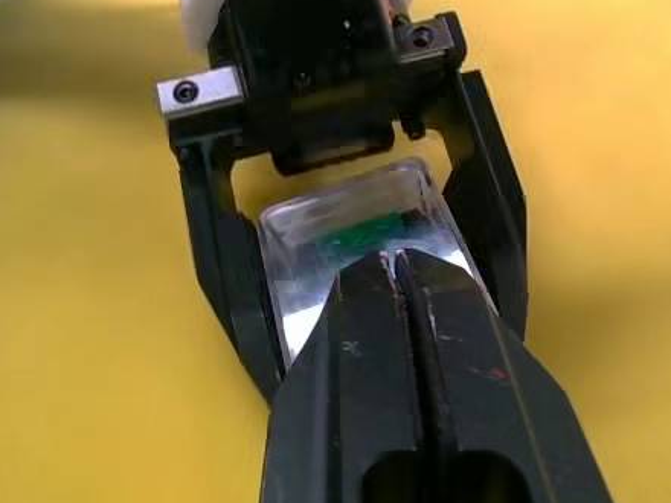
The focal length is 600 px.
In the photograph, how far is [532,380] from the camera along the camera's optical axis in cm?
6.8

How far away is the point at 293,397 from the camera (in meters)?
0.068

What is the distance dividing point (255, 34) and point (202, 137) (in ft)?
0.090

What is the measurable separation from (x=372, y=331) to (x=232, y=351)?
0.090 meters

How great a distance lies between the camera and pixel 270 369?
12.9 centimetres

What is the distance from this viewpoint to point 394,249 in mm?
125

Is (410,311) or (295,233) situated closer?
(410,311)

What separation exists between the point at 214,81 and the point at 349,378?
0.094 meters

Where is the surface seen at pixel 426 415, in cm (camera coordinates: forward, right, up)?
(6.3, 0.9, -1.7)

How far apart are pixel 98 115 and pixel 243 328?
0.117 meters

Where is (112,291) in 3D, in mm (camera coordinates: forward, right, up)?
(166, -62, -11)

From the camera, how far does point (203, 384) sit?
0.149m

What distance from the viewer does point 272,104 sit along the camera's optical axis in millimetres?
133

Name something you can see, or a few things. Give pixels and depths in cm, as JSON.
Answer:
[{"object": "cover", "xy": [339, 226], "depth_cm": 12.6}]

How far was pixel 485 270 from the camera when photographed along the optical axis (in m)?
0.137

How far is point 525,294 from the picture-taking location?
5.27 inches

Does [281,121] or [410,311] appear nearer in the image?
[410,311]
